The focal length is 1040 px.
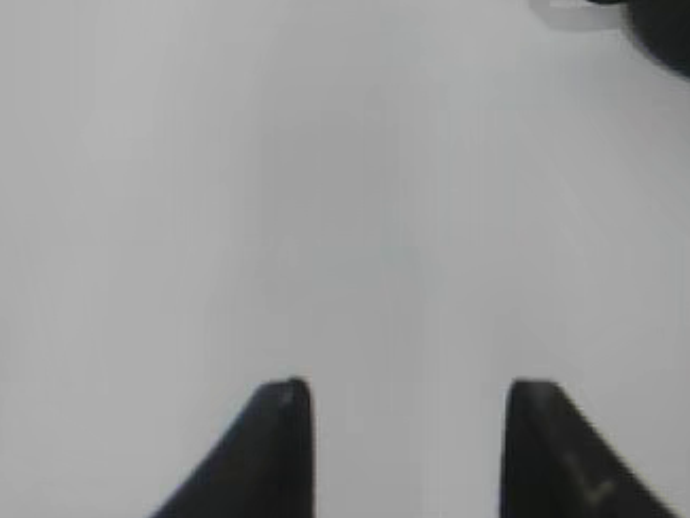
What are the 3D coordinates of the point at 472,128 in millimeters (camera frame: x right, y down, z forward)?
(47, -49, 384)

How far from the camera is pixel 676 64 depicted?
1.302 feet

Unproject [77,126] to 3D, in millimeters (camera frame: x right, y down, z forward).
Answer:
(-100, -50, 391)

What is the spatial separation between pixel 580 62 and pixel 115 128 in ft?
0.595

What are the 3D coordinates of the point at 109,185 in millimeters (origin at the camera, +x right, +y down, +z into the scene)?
(-83, -26, 373)

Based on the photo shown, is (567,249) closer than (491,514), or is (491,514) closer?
(491,514)

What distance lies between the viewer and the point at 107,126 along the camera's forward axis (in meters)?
0.390

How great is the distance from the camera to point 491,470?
301 mm

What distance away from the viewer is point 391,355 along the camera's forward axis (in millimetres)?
326

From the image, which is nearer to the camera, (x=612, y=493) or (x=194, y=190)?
(x=612, y=493)

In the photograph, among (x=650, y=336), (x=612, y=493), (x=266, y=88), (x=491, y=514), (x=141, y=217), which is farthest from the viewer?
(x=266, y=88)

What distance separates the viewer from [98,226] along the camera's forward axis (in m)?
0.362

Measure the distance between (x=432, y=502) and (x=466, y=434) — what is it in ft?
0.076

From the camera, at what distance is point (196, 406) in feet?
1.042

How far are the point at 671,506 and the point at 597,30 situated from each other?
7.99 inches

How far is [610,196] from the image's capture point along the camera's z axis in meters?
0.362

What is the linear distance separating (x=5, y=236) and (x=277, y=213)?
3.61 inches

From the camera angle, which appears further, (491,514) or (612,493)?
(491,514)

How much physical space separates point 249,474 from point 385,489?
0.210 m

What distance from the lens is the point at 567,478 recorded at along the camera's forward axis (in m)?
0.094

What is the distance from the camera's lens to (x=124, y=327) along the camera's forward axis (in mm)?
335

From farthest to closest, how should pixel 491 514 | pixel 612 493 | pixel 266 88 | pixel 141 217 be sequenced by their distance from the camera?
pixel 266 88
pixel 141 217
pixel 491 514
pixel 612 493

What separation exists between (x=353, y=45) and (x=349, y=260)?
109mm
